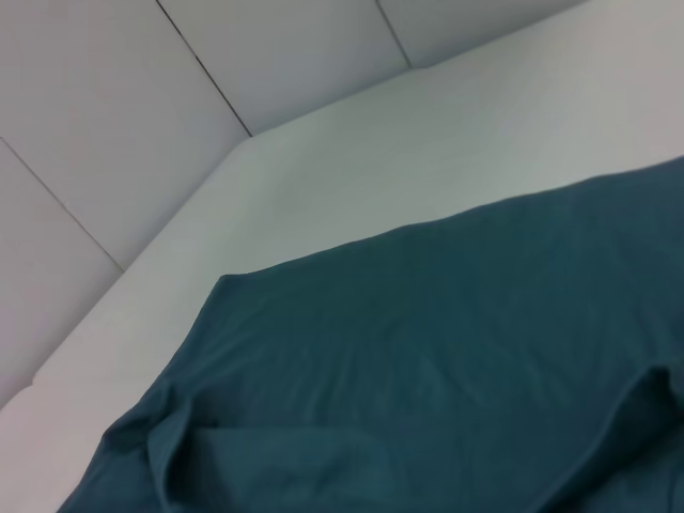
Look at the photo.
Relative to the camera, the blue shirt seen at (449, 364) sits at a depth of 43 cm.
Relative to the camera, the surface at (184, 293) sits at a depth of 80 cm.
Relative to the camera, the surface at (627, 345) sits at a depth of 36 cm.
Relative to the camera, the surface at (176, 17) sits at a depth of 110 cm.
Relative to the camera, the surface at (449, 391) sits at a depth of 41 cm.
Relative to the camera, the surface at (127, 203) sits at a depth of 103 cm.
